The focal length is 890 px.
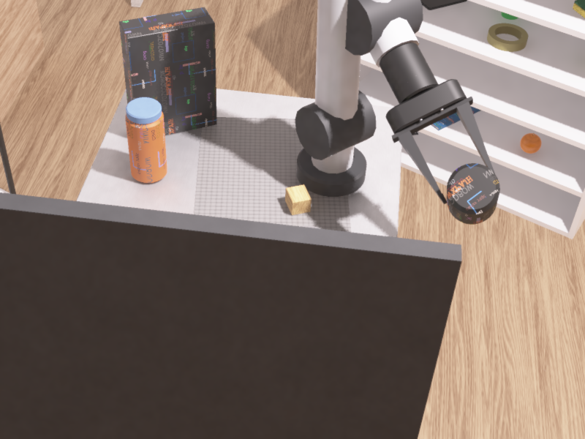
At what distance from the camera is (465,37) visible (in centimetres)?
250.7

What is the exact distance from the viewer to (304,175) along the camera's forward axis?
1.555 metres

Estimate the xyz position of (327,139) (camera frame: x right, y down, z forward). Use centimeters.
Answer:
(5.8, -13.2, 146.8)

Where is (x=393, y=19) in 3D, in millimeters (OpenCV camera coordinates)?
(152, -299, 1338)

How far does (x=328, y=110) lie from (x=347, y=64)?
0.091m

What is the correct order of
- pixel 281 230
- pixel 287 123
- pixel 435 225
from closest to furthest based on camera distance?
pixel 281 230 → pixel 287 123 → pixel 435 225

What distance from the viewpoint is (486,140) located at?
268.6cm

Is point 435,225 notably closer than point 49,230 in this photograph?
No

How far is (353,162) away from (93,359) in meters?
0.776

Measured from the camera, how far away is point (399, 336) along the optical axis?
83.3 cm

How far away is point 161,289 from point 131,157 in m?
0.747

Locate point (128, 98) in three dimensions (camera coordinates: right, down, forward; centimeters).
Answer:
(-30.0, -22.1, 163.4)

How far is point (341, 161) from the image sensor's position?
1.540 metres

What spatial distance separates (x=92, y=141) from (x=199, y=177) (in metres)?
1.386

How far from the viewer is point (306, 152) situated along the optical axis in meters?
1.594

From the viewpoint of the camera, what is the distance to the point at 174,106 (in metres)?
1.632

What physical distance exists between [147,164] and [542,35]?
145.0 centimetres

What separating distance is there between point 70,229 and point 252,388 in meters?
0.259

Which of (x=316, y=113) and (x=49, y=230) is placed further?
(x=316, y=113)

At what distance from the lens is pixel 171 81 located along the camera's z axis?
159.3 cm

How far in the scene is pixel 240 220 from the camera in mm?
781

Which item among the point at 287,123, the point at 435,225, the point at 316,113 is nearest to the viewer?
the point at 316,113
